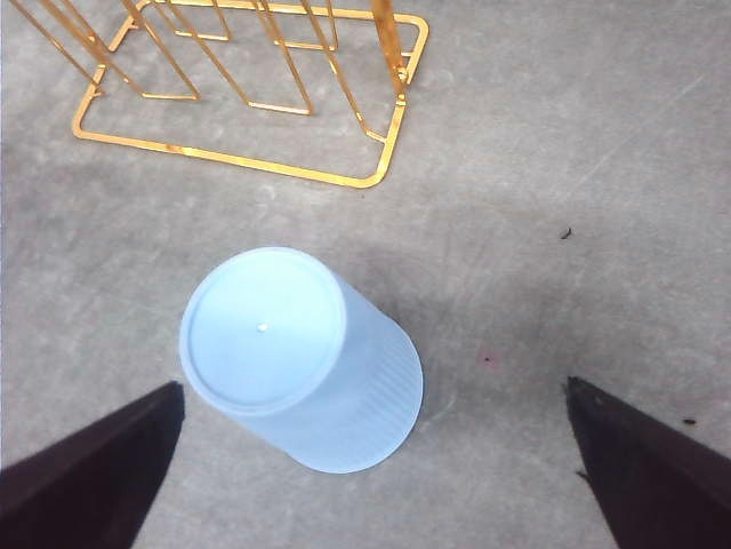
larger camera distance the surface at 38,477 or the surface at 551,64: The surface at 551,64.
larger camera distance the surface at 32,471 or the surface at 195,531: The surface at 195,531.
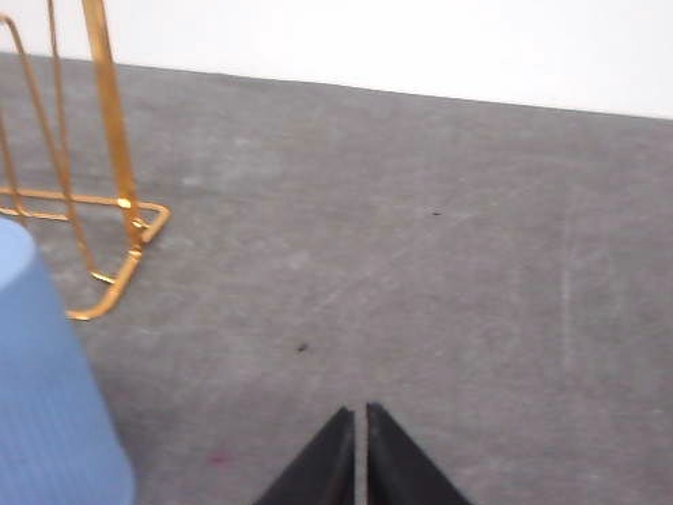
larger camera distance the surface at 67,94 or the surface at 476,328: The surface at 67,94.
larger camera distance the surface at 487,296 or the surface at 239,10: The surface at 239,10.
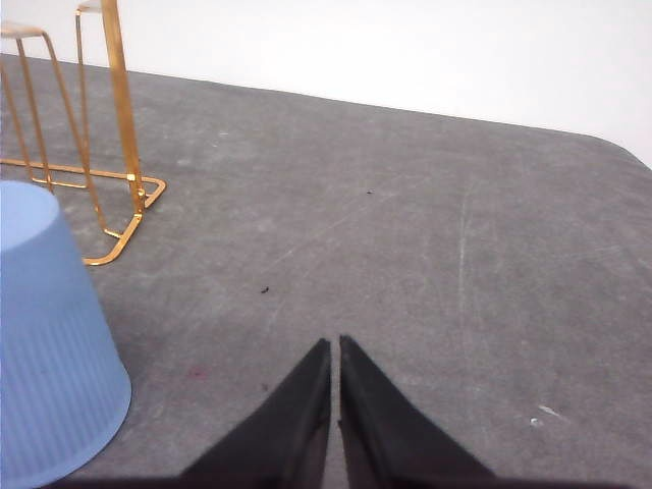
larger camera distance the surface at 239,289 or the surface at 89,194: The surface at 89,194.
larger camera distance the surface at 230,458 or the surface at 282,299: The surface at 282,299.
